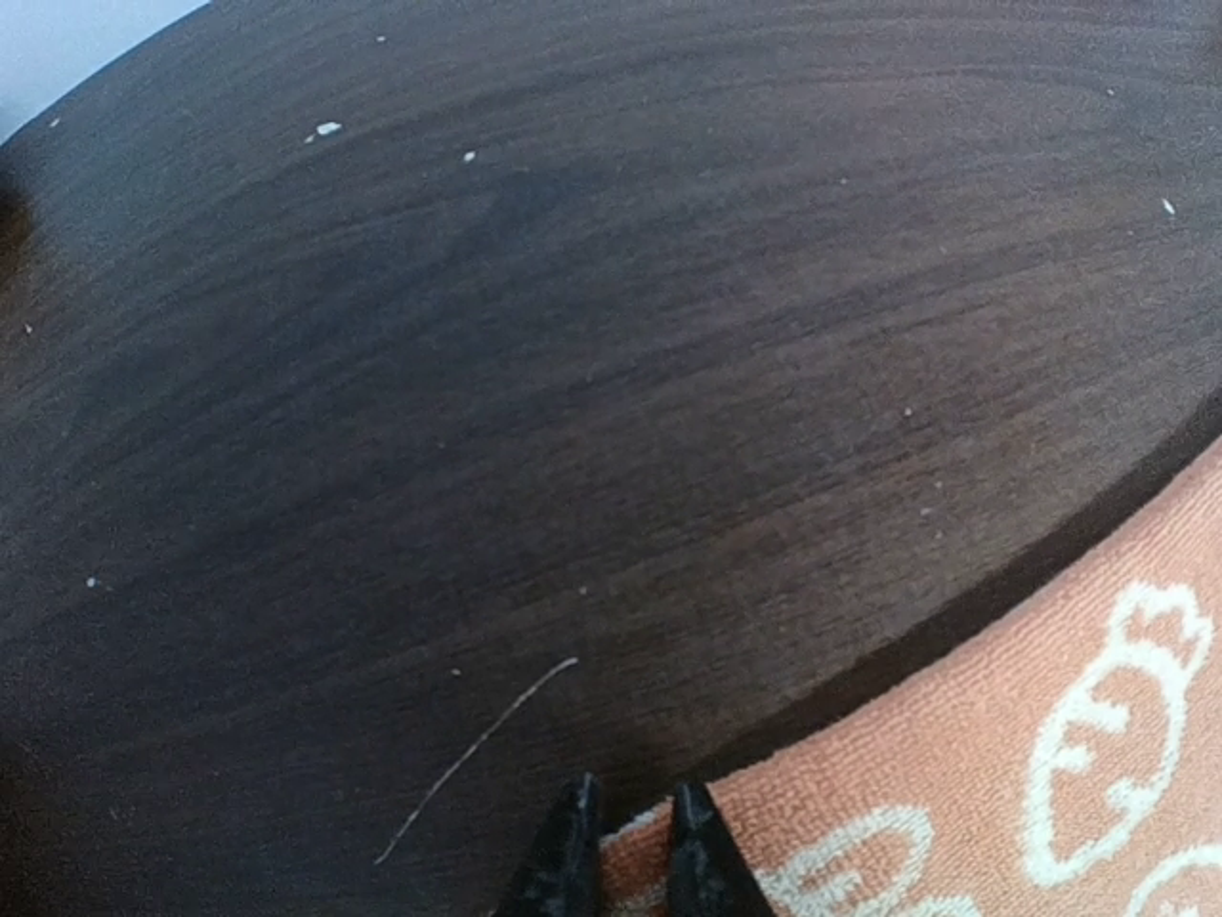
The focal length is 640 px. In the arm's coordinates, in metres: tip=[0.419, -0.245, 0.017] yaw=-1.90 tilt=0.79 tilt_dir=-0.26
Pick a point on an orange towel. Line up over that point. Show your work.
Orange towel: at (1037, 774)
Where the gripper would land: (636, 805)
Error right in the picture ~ 0.071 m
Error up in the picture ~ 0.000 m
Picture right, in the arm's axes = (cos(yaw), sin(yaw)) = (cos(-1.90), sin(-1.90)) = (-0.323, -0.946)
Picture up, in the arm's axes = (-sin(yaw), cos(yaw)) = (0.946, -0.323)
Move = error right * picture right + error up * picture up = 0.071 * (-0.323, -0.946) + 0.000 * (0.946, -0.323) = (-0.023, -0.067) m
Target = tip + move = (0.419, -0.245) + (-0.023, -0.067) = (0.396, -0.312) m
Distance to move = sqrt((-0.023)**2 + (-0.067)**2) = 0.071 m
Already lined up (within 0.02 m)? 0.071 >= 0.02, so no
